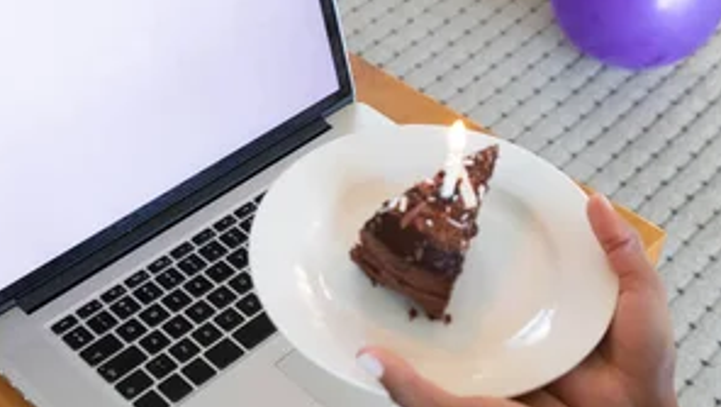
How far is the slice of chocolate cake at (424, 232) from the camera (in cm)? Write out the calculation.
Edge pixels: (490, 145), (430, 319)
Actual size ≈ 13.1 cm
Size in the image = √((490 − 430)² + (319 − 145)²) = 184 px
Focal length ≈ 1090 px
Distance from the camera = focal length × actual size ÷ size in the image = 1090 × 13.1 ÷ 184 = 77.6 cm
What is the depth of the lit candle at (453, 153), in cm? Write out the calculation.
Edge pixels: (459, 118), (450, 197)
Actual size ≈ 6.0 cm
Size in the image = √((459 − 450)² + (197 − 118)²) = 80 px
Distance from the camera = focal length × actual size ÷ size in the image = 1090 × 6.0 ÷ 80 = 81.8 cm
